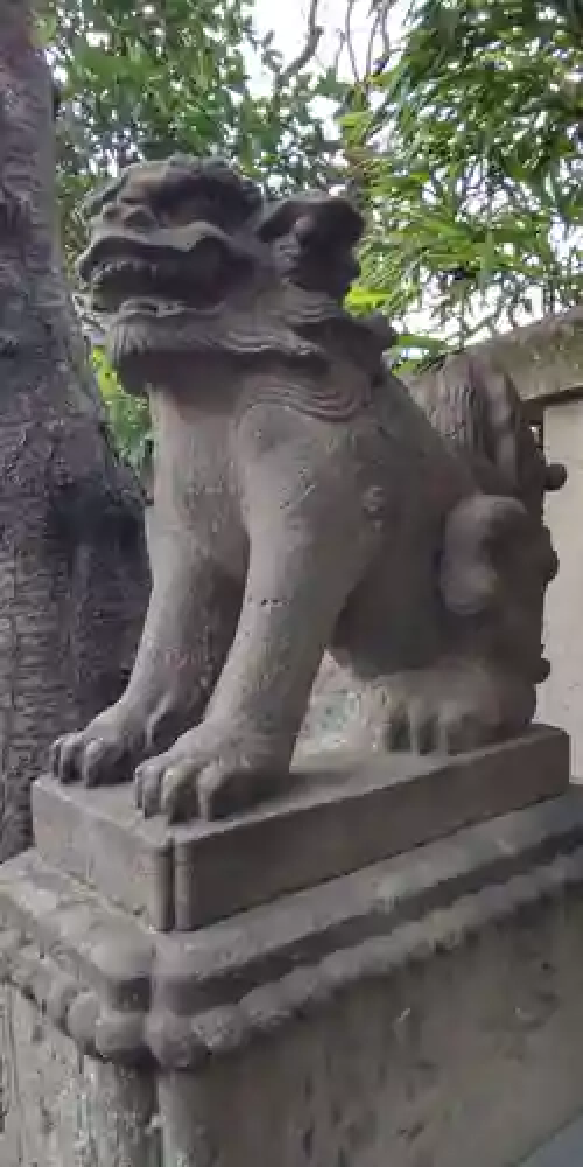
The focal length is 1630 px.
How far is the stone lion-dog statue located at (299, 502) to the stone base block located at (285, 829) (centimeters)? Say it as you would aloud. Forty-one centimetres.
What's the straight distance from the surface at (434, 843) over to the surface at (82, 636) (centimeters)? Say it as you would aloud. Ninety-four centimetres.
Let me know the depth of the stone base block located at (285, 829). Give it in centimeters. Say it as you would aloud. Two hundred one centimetres.
